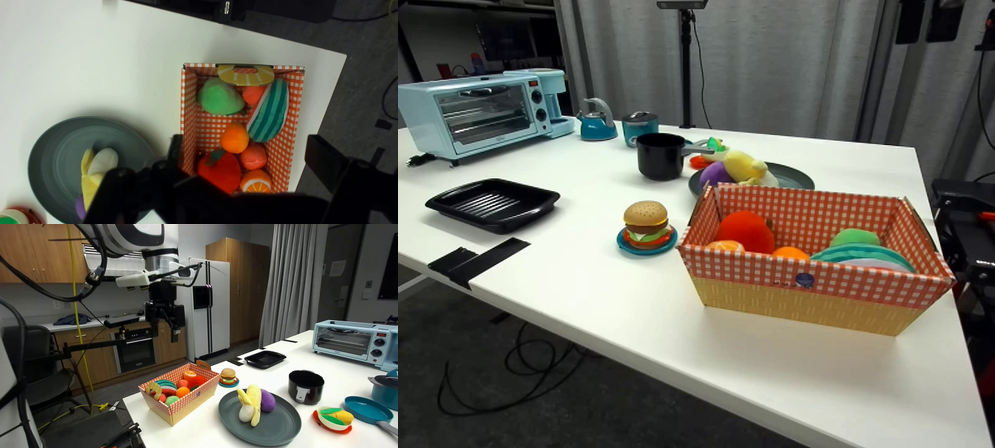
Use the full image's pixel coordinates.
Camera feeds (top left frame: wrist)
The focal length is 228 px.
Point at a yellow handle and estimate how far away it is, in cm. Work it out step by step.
Pixel: (246, 80)
Opposite edges: (218, 74), (274, 76)
Size in the image = sqrt((274 - 218)^2 + (76 - 74)^2) = 56 px
Actual size: about 7.8 cm
Depth = focal length * actual size / size in the image = 228 * 7.8 / 56 = 31.8 cm
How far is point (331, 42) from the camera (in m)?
1.13
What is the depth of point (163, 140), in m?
0.47
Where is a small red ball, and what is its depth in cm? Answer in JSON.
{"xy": [253, 94], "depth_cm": 38.6}
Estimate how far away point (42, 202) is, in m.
0.46
